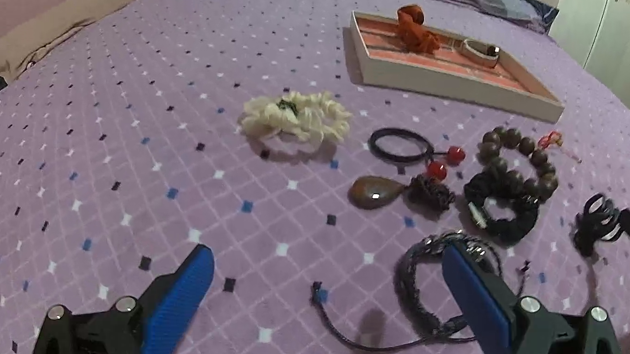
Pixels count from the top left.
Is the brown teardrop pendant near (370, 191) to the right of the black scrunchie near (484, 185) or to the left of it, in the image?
left
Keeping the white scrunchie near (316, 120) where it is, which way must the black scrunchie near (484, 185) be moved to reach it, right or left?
left
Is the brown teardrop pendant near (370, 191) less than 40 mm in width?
yes
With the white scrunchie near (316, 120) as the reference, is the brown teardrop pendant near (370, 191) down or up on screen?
down
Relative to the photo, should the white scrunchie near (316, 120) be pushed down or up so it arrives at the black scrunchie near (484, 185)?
down
